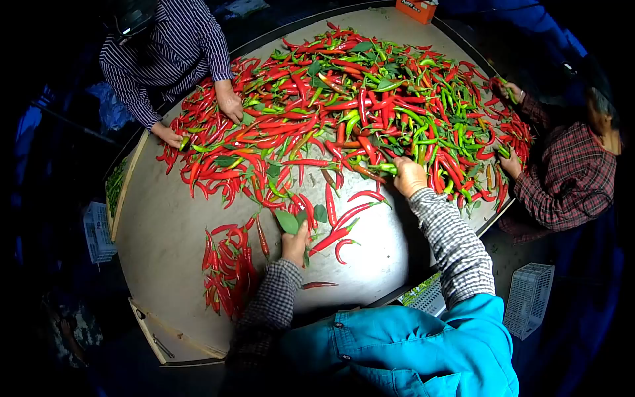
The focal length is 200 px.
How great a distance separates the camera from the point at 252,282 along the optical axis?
58.9 centimetres

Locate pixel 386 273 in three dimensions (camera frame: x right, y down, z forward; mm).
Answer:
(198, 211, 548)

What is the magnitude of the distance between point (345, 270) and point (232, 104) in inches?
25.24

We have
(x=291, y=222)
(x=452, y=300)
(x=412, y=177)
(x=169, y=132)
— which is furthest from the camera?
(x=169, y=132)

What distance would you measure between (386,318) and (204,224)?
0.633 m

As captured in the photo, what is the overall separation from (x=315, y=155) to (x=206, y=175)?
1.299 ft

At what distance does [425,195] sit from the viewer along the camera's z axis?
1.313 ft

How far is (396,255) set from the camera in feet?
1.811

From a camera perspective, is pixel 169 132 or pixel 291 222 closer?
pixel 291 222

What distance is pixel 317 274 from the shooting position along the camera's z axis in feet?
1.885

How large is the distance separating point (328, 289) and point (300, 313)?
12.1cm

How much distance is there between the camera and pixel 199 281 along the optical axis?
60.1 centimetres

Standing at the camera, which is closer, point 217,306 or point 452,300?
point 452,300

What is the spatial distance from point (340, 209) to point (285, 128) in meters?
0.309

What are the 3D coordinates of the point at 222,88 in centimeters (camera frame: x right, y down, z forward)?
(-32.2, -37.6, 54.8)

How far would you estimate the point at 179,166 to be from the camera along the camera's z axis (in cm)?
69.6

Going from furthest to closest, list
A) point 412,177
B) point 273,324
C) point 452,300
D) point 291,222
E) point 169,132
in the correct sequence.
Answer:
point 169,132, point 291,222, point 412,177, point 273,324, point 452,300

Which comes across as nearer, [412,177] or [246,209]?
[412,177]

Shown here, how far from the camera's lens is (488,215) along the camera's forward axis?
512mm

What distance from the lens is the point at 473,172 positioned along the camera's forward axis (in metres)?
0.461

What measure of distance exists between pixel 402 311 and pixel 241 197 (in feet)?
1.851

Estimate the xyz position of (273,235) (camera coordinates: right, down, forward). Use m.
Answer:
(-0.140, 0.107, 0.609)

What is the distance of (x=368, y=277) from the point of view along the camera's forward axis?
55.6cm
